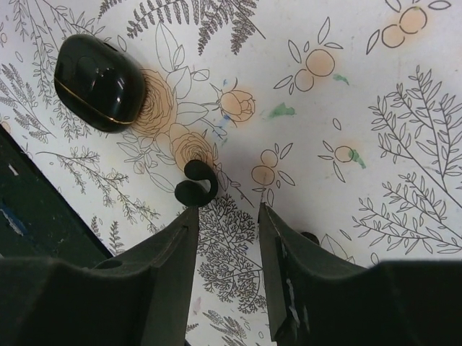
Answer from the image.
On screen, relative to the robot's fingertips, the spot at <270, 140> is higher.
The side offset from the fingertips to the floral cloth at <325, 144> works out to 1.8in right.
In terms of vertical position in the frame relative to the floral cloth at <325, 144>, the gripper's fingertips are further down.
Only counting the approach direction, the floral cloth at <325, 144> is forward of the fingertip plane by 0.7in.
